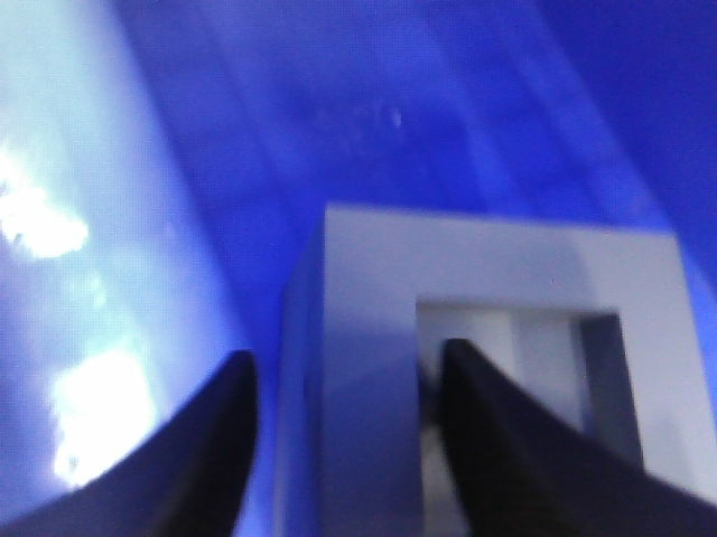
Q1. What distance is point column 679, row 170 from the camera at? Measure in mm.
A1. About 224 mm from the camera.

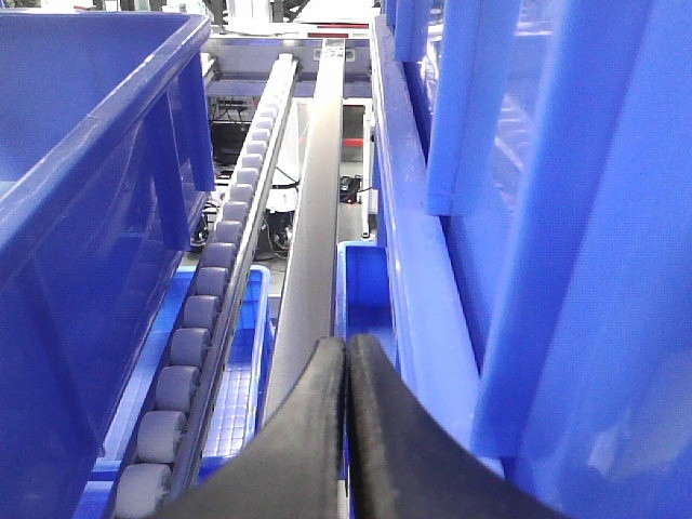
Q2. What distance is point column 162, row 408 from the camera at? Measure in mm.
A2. About 333 mm from the camera.

